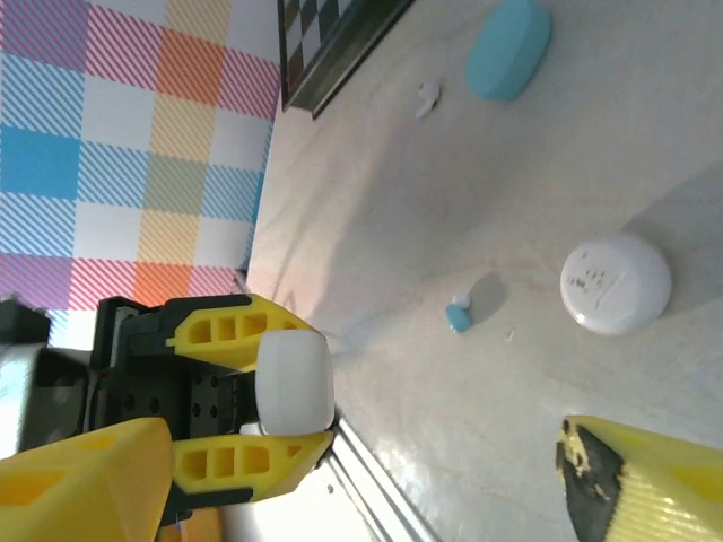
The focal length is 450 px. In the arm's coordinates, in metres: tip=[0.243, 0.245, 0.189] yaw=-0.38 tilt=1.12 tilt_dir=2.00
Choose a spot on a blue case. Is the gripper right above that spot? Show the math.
Blue case: at (510, 45)
Going straight down, the gripper lands at: (709, 398)
Gap right in the picture ~ -0.058 m
Gap up in the picture ~ 0.202 m
Picture right, in the arm's axes = (cos(yaw), sin(yaw)) = (cos(-0.38), sin(-0.38)) = (0.929, -0.371)
Picture up, in the arm's axes = (-sin(yaw), cos(yaw)) = (0.371, 0.929)
Move = gap right * picture right + gap up * picture up = -0.058 * (0.929, -0.371) + 0.202 * (0.371, 0.929) = (0.021, 0.209) m
New position = tip + move = (0.243, 0.245) + (0.021, 0.209) = (0.264, 0.454) m
Distance to move = sqrt(0.021**2 + 0.209**2) = 0.210 m
Lined up (within 0.02 m)? 0.210 >= 0.02, so no
